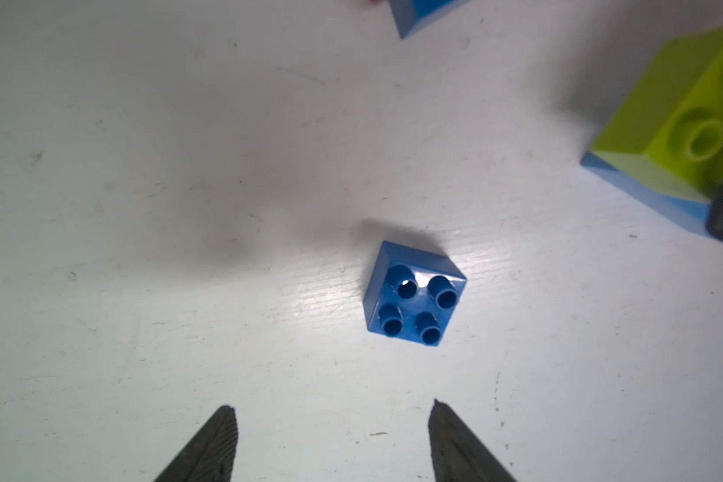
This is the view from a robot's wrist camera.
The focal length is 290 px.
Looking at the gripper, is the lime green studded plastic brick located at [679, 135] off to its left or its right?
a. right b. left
a
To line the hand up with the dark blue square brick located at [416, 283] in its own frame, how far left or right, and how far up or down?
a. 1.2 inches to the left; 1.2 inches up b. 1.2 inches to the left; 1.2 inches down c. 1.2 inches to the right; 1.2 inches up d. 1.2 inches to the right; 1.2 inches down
c
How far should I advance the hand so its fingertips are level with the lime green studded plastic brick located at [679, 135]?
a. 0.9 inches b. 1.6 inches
a
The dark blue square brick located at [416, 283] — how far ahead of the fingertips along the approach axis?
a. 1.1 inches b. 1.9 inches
a
